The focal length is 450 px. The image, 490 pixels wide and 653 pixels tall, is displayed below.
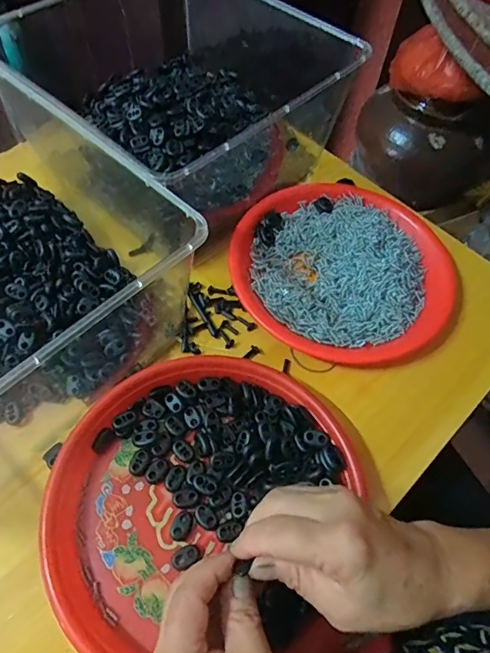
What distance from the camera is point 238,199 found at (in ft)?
1.670

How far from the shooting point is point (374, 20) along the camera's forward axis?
105.3cm

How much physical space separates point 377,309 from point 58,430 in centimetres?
31.7

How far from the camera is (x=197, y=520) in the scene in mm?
351

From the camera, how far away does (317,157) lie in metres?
0.594

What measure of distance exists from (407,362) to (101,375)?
11.44 inches

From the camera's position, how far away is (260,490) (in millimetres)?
361

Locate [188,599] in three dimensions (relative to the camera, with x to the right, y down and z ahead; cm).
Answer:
(-3.0, 14.5, 24.0)

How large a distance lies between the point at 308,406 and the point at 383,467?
0.272 ft

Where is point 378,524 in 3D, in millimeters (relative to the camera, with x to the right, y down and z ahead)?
(74, 109, 250)

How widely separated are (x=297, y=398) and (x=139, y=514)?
0.158 meters

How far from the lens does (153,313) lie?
43.2 cm

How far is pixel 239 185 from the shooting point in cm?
51.1

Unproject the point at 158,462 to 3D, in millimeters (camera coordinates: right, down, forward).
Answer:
(-71, 111, 369)

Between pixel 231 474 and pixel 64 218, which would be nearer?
pixel 231 474

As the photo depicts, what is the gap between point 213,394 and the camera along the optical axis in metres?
0.398

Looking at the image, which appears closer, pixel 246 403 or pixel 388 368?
pixel 246 403

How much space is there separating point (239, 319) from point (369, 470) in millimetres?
185

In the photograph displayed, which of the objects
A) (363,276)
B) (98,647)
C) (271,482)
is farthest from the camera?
(363,276)

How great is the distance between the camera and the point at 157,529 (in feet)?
1.150

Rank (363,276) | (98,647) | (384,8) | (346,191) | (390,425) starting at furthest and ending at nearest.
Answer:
(384,8) → (346,191) → (363,276) → (390,425) → (98,647)

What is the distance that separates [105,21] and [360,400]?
39.73 inches

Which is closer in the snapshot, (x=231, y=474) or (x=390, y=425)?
(x=231, y=474)
